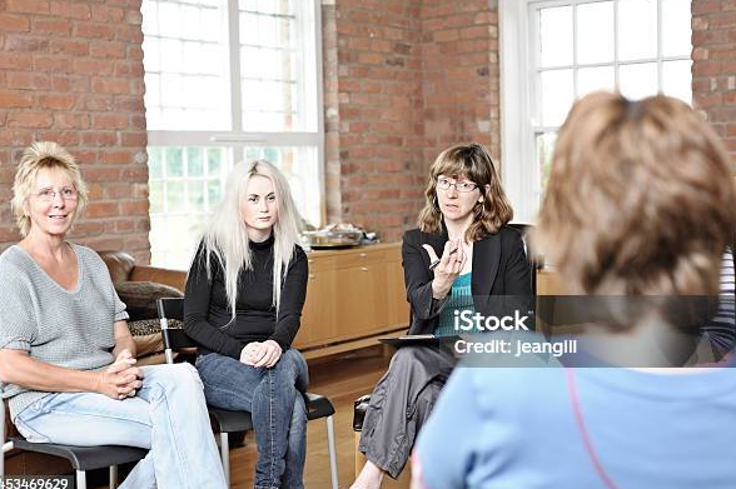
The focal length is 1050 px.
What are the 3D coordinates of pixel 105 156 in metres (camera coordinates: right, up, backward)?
(-1.40, 0.47, -5.62)

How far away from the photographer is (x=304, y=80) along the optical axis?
699cm

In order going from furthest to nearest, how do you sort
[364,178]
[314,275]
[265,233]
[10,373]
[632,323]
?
1. [364,178]
2. [314,275]
3. [265,233]
4. [10,373]
5. [632,323]

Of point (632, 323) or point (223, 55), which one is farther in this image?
point (223, 55)

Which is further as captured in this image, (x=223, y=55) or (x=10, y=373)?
(x=223, y=55)

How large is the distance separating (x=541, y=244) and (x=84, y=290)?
99.2 inches

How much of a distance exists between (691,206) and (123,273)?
4457 mm

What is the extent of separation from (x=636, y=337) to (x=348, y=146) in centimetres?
609

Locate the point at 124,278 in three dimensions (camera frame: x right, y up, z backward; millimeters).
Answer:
(-1202, -167, -5178)

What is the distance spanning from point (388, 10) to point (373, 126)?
84cm

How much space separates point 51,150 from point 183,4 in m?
3.00

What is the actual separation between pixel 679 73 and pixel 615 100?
605cm

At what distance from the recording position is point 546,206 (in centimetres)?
105

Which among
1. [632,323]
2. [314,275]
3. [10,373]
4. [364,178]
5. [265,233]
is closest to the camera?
[632,323]

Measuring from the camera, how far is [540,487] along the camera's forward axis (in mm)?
1045

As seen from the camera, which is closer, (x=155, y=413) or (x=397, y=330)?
(x=155, y=413)

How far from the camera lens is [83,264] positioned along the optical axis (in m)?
3.41

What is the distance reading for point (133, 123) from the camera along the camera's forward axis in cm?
576

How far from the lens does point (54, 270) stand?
332cm

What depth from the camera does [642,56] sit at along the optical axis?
689 cm

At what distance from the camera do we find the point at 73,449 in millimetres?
3016

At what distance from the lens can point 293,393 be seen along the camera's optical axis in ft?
11.3

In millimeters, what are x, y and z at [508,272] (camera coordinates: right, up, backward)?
(494, -97, -3678)
